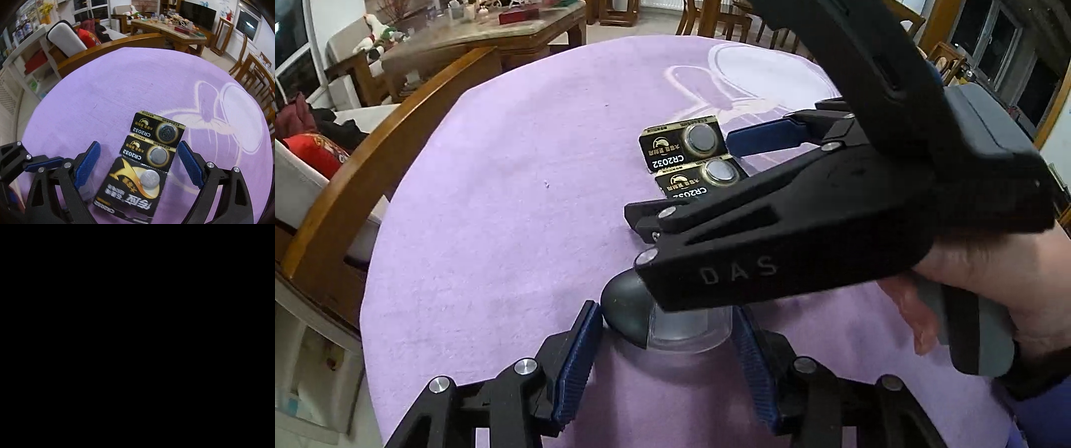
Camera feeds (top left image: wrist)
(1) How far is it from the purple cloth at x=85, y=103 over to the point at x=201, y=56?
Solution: 2388 mm
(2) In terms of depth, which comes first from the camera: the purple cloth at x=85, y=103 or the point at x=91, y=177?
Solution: The point at x=91, y=177
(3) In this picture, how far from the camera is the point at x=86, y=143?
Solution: 129 mm
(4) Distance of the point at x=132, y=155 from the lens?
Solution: 114 mm
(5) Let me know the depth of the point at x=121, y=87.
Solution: 177 mm
